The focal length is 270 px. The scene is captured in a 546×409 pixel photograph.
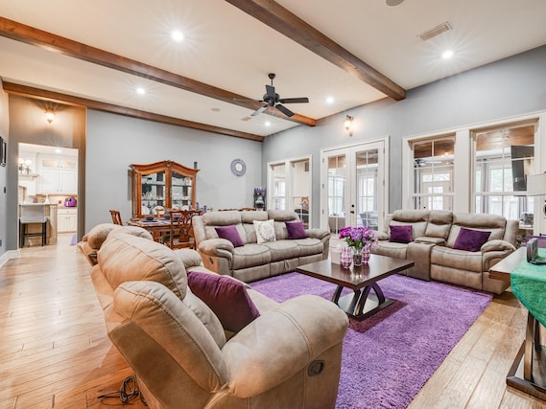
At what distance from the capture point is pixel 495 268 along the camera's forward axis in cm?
155

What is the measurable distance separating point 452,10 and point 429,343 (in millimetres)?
3324

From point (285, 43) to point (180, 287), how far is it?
344 cm

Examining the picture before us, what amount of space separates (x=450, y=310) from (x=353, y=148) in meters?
3.82

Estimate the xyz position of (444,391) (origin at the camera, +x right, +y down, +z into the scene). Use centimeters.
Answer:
(101, 110, 153)

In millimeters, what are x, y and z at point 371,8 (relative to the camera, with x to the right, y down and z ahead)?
(1052, -2082, 2779)

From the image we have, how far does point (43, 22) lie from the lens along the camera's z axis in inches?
123

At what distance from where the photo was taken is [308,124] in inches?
255

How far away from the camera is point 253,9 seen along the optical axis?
8.51ft

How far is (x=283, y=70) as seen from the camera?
416 centimetres

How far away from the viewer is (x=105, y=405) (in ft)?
4.95

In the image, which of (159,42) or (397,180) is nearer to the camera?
(159,42)

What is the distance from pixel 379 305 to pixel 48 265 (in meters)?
5.11

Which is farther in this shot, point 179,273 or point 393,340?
point 393,340

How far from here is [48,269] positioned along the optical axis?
429 centimetres

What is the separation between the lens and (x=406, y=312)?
2.55m

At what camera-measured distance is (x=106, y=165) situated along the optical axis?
576 centimetres

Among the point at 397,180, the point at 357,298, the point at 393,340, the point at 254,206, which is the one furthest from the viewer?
the point at 254,206

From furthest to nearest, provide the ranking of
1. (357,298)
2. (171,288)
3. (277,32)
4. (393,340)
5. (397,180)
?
(397,180) → (277,32) → (357,298) → (393,340) → (171,288)

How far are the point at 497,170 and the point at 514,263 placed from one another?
123 inches

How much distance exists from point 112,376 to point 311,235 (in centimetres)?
336

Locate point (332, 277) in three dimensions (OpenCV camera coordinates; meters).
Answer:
(0.55, 0.67, 2.41)

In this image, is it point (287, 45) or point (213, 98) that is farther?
point (213, 98)
